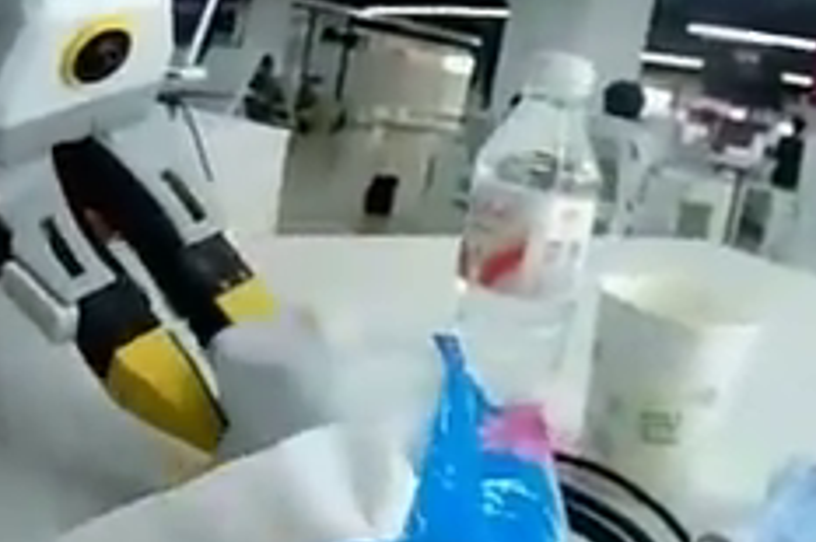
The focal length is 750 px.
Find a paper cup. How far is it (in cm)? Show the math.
Pixel: (674, 344)
Edges: (596, 352), (725, 406)
Span in pixels = sqrt((725 - 596)^2 + (406 - 352)^2) = 140 px
Physical span ≈ 5.8 cm
Depth = focal length * physical span / span in pixels = 750 * 5.8 / 140 = 31.1 cm
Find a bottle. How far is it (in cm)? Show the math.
Pixel: (534, 190)
Edges: (468, 219), (589, 237)
Span in pixels = sqrt((589 - 468)^2 + (237 - 219)^2) = 122 px
Physical span ≈ 5.8 cm
Depth = focal length * physical span / span in pixels = 750 * 5.8 / 122 = 35.7 cm
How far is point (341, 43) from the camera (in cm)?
499.1
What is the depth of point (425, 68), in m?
5.107
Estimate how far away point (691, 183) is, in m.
3.855
